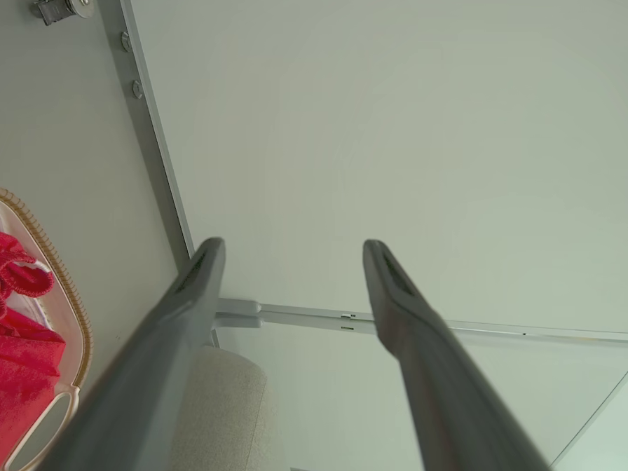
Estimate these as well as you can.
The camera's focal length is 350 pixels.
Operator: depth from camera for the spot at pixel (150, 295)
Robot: 81.7 centimetres.
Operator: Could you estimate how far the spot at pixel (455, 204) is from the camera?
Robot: 69.8 centimetres.
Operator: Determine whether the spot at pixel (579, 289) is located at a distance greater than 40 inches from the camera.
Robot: No
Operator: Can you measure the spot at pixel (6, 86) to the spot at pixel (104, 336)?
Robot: Around 48.1 centimetres.
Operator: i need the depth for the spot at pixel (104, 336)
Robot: It's about 66.3 centimetres away.
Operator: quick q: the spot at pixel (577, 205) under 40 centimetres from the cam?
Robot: No
